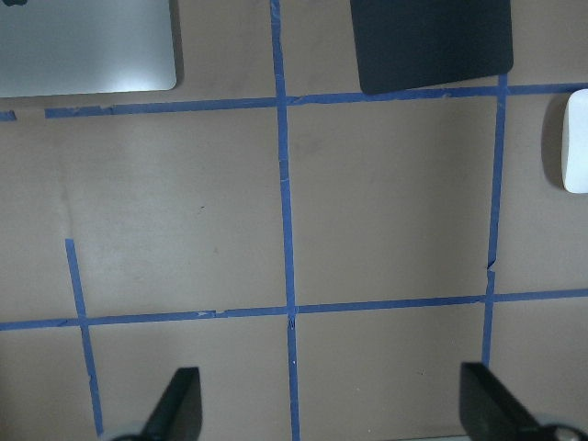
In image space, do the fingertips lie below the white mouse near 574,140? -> yes
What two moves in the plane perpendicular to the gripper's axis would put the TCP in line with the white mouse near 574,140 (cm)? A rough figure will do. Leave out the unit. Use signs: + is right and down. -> [28, -11]
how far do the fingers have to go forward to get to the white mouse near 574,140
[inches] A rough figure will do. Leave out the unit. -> 12
